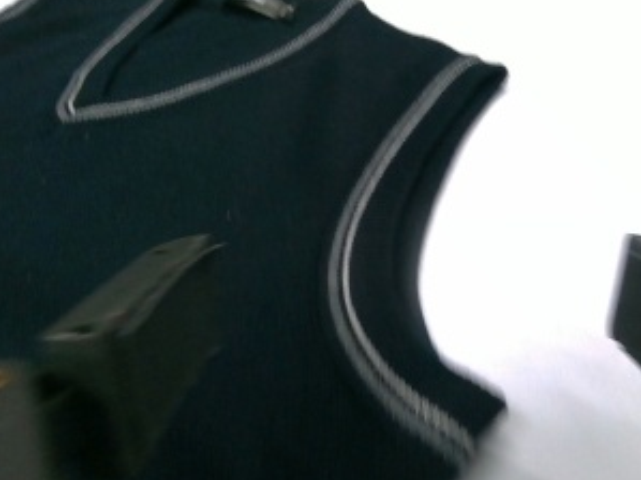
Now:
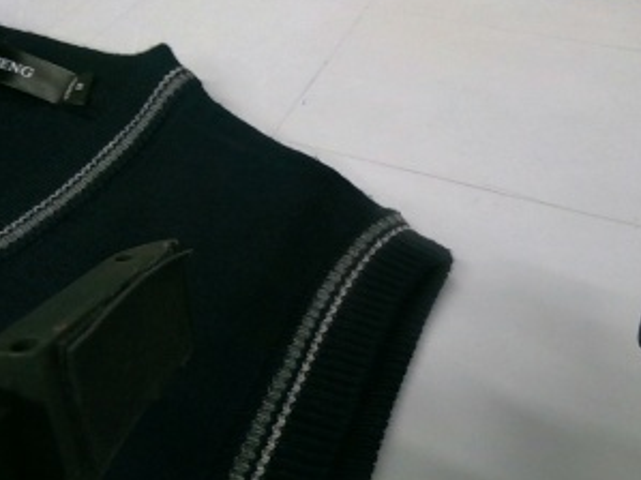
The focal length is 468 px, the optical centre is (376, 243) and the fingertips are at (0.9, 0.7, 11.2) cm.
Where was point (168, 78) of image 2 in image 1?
[343, 4]
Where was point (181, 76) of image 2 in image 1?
[350, 3]
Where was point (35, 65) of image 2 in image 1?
out of view
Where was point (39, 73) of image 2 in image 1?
[266, 1]
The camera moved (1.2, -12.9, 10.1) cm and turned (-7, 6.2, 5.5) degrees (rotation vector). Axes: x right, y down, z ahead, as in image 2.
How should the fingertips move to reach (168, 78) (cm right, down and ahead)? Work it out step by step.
Match in image 1: (343, 4)
Lens distortion: small
Without the rotation = (343, 4) rotated by (7, -6.2, -5.5) degrees = (259, -71)
Disparity in y = -71 − 78 = -149 px
Pixels from centre = -71 − 243 = -314 px
Depth = (focal length × move down − pixels from centre × move ahead) / disparity = (468 × (-12.9) − (-314) × 10.1) / (-149) = (-6037.2 − (-3171.4)) / (-149) = -2865.8 / (-149) = 19.2 cm
Right of the camera ≈ -8.7 cm
Down from the camera ≈ -6.9 cm
Offset = (right, down, depth) − fingertips = (-8.7, -6.9, 19.2) − (0.9, 0.7, 11.2) = (-9.6, -7.6, 8.0) cm
Would the fingertips close on that exact spot? no
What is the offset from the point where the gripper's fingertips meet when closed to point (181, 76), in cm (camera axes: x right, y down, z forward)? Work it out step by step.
Match in image 1: (350, 3)
Lens distortion: small
Without the rotation = (350, 3) rotated by (7, -6.2, -5.5) degrees = (267, -72)
Disparity in y = -72 − 76 = -148 px
Pixels from centre = -72 − 243 = -315 px
Depth = (focal length × move down − pixels from centre × move ahead) / disparity = (468 × (-12.9) − (-315) × 10.1) / (-148) = (-6037.2 − (-3181.5)) / (-148) = -2855.7 / (-148) = 19.3 cm
Right of the camera = (x − centre x) × depth / focal length = (181 − 376) × 19.3 / 468 = -8.0 cm
Down from the camera = (y − centre y) × depth / focal length = (76 − 243) × 19.3 / 468 = -6.9 cm
Offset = (right, down, depth) − fingertips = (-8.0, -6.9, 19.3) − (0.9, 0.7, 11.2) = (-8.9, -7.6, 8.1) cm
Would the fingertips close on that exact spot? no
